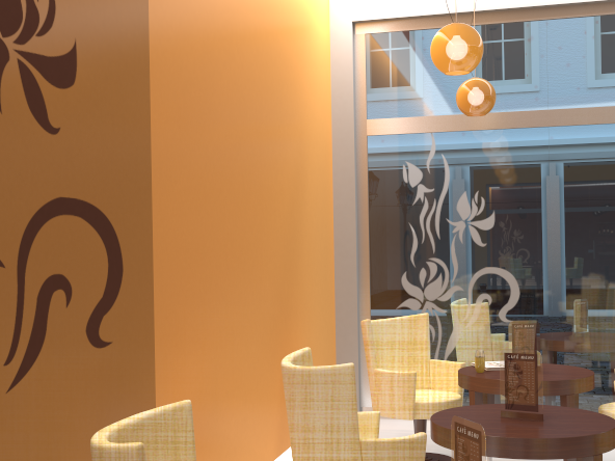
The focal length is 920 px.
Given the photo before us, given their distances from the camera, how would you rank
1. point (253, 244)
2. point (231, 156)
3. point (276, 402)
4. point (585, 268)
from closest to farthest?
point (231, 156) < point (253, 244) < point (276, 402) < point (585, 268)

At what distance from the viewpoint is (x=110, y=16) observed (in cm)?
387

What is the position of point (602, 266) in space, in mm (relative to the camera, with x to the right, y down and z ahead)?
(2436, 298, 7696)

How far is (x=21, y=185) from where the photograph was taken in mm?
3154

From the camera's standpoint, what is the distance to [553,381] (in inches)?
224

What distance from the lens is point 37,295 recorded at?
3.24m

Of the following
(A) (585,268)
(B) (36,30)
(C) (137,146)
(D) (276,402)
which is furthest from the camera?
(A) (585,268)

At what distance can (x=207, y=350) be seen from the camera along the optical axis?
4.92m

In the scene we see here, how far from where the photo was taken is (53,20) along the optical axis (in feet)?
11.2

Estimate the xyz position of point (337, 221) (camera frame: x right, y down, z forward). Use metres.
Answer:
(0.26, -0.08, 8.14)

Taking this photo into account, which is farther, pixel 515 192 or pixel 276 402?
pixel 515 192

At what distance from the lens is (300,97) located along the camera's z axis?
708 centimetres

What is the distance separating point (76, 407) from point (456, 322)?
196 inches

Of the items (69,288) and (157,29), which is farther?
(157,29)

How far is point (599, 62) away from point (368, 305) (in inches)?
111

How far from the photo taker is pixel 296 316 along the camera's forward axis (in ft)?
22.3

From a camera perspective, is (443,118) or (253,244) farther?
(443,118)

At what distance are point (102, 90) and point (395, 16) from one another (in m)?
4.73

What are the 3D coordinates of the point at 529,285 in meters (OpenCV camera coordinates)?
(1.87, 0.46, 7.84)

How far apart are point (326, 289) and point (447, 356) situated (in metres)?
1.21

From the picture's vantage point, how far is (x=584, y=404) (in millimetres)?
7714

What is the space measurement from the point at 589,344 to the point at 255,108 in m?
3.67

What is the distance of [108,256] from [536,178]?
4916 millimetres
